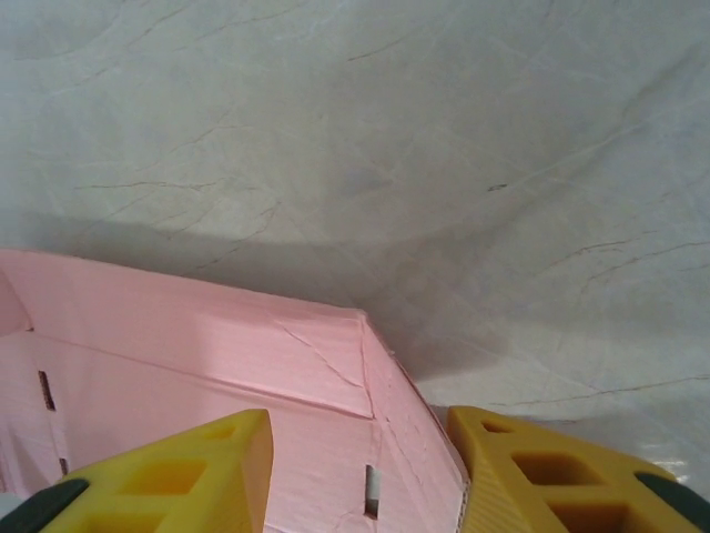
Input: Check whether the distance from the camera to the spot at pixel <285, 213> exceeds 5 centimetres. (Y/N)
Output: Y
Input: In the actual world, the spot at pixel <285, 213> is how far from the spot at pixel <599, 438> in cm? Don't use digits.
Output: ten centimetres
Input: Which one is closer to the lens, the spot at pixel <599, 438> or the spot at pixel <75, 271>, in this image?
Output: the spot at pixel <599, 438>
Input: Would you say the spot at pixel <647, 313> sits under 6 centimetres away from the camera? (Y/N)
Output: N
Input: Camera-to-spot at pixel <186, 203> range in cm? Don't use digits.
Output: fourteen centimetres
Input: How far back from the lens is the spot at pixel <211, 395> in cm? Don't use digits.
Output: sixteen centimetres
Input: Say the depth of the spot at pixel <433, 67>. (Unit: cm) Don't use digits.
Output: ten centimetres
